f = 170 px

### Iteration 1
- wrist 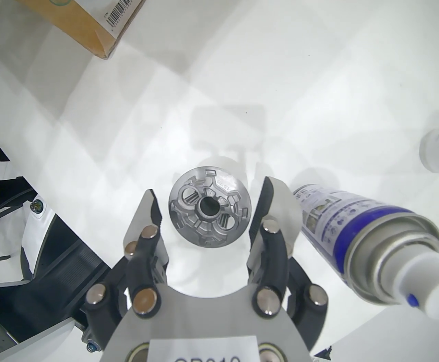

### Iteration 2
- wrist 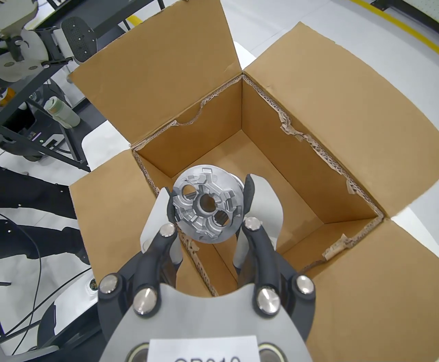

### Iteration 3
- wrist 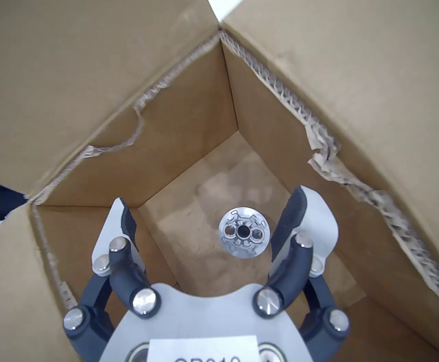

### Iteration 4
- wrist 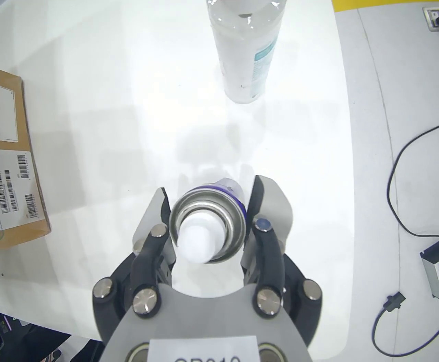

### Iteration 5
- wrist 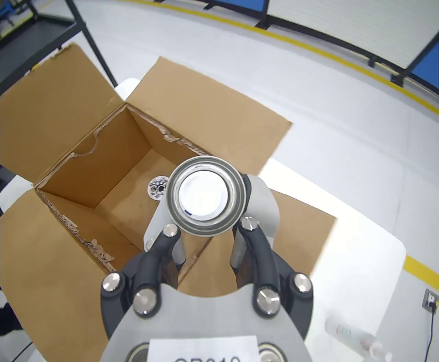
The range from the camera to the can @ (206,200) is 96 millimetres.
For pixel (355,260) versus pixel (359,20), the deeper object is pixel (359,20).
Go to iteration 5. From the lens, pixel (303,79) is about 1438 millimetres away.
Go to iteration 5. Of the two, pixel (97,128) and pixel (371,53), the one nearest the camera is pixel (97,128).
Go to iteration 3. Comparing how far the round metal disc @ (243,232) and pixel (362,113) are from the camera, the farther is the round metal disc @ (243,232).
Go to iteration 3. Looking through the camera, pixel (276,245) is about 94 millimetres away.
